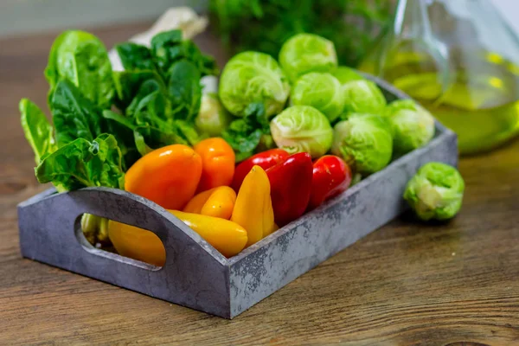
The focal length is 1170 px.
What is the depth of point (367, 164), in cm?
79.0
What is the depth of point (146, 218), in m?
0.690
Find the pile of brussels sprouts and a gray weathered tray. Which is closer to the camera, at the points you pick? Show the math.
Pile of brussels sprouts: at (322, 109), depth ≈ 79.2 cm
Gray weathered tray: at (198, 257), depth ≈ 67.8 cm
Compare the depths: 67.8 < 79.2
Closer to the camera: gray weathered tray
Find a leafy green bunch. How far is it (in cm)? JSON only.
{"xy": [105, 92], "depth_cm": 78.6}
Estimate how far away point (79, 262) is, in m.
0.741
